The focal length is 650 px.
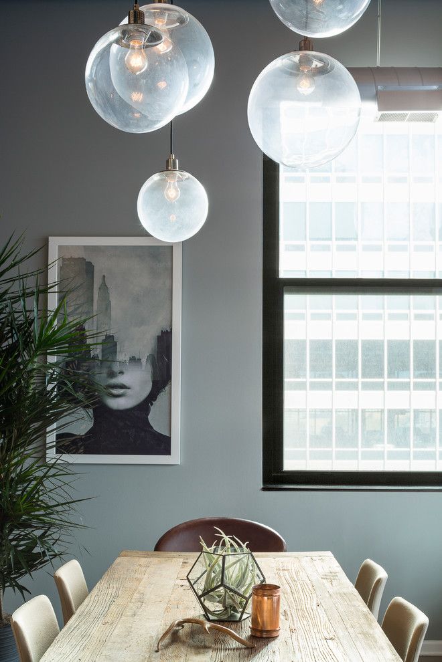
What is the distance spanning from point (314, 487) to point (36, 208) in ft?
7.12

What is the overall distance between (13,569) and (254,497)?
133cm

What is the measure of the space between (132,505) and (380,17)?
3003mm

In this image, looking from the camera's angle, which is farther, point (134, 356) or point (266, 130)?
point (134, 356)

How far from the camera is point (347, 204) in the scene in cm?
365

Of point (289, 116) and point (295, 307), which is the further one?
point (295, 307)

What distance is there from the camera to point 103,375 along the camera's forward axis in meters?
3.51

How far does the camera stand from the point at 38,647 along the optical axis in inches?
73.7

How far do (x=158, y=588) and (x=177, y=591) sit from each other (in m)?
0.07

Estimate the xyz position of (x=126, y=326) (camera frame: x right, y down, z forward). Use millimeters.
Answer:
(-513, -24, 3529)

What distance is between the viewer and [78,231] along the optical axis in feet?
11.8

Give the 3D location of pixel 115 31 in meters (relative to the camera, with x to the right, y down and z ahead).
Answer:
(-0.20, -0.57, 1.24)

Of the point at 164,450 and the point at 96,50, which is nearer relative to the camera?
the point at 96,50

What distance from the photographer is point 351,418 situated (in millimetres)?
3584

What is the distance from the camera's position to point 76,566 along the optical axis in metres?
2.45

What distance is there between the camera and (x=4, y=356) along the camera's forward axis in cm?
283

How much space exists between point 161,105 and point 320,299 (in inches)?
96.4

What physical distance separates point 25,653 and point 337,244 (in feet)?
8.54

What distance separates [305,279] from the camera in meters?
3.60

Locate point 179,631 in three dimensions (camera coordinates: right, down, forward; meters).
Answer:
(-0.11, 0.79, 1.71)

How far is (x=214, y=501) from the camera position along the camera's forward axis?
11.4 feet
